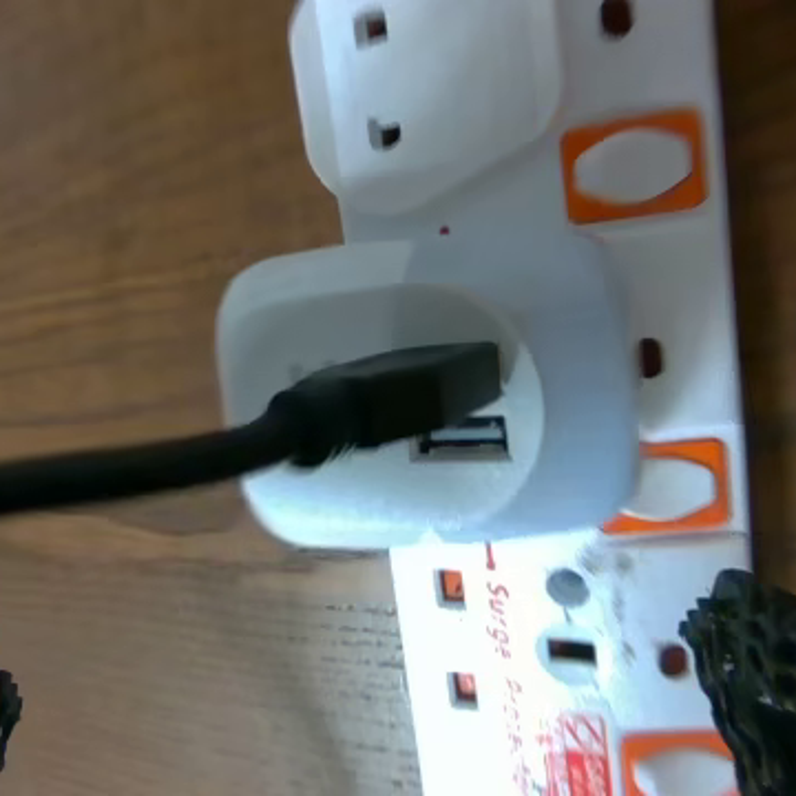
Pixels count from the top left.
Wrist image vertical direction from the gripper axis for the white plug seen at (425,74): up
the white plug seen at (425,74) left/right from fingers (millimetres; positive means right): 19
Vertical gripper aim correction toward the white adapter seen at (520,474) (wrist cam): up
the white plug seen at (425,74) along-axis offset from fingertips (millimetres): 63
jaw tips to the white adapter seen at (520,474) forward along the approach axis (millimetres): 14
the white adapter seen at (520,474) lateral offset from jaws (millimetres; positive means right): 29
